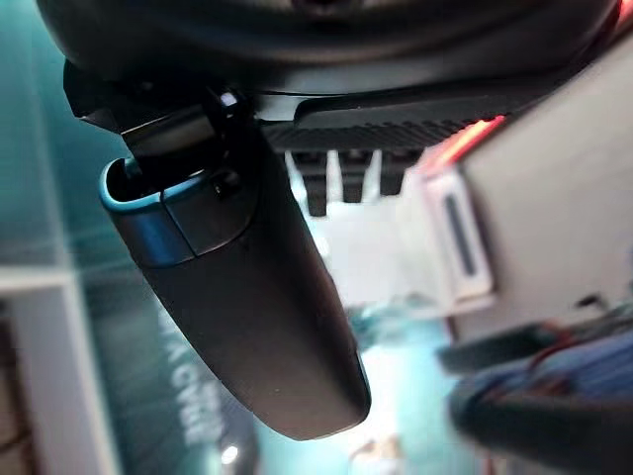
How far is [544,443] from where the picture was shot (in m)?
0.13

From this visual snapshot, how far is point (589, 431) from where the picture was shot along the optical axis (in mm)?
113

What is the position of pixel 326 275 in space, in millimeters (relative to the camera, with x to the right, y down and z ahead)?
(3, 7, 75)

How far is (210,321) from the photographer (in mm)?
67

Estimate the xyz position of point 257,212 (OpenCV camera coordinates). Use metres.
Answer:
(-0.011, -0.007, 0.057)

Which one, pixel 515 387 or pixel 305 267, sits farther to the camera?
pixel 515 387

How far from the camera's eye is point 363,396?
0.09m

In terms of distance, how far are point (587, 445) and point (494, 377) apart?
6.8 centimetres

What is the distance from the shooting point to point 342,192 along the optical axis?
140 mm

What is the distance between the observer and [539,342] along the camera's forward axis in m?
0.31

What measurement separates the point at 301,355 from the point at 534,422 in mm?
131

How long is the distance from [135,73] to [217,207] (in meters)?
0.02

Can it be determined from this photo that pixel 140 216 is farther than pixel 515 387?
No

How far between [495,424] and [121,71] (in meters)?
0.20

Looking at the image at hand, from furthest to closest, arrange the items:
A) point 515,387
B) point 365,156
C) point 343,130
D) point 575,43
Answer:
point 515,387 > point 365,156 > point 343,130 > point 575,43

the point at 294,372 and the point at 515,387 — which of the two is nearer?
the point at 294,372

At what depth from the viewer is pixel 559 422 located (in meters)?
0.13

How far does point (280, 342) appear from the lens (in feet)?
0.23

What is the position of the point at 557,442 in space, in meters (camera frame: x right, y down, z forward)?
(0.099, 0.079, 0.122)

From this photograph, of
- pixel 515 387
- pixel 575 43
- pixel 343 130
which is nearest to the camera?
pixel 575 43

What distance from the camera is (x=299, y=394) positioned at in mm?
77

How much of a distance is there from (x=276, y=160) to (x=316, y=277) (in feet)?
0.09

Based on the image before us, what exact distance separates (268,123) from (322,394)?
0.07m
